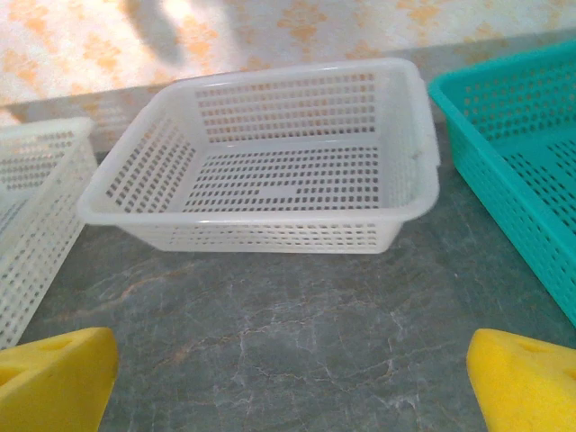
1. Is the white basket seen at x=312, y=157 left of the claw?
A: Yes
B: No
B
2. Which horizontal direction must the teal basket seen at x=508, y=108 itself travel to be centred in the picture?
A: right
B: left
B
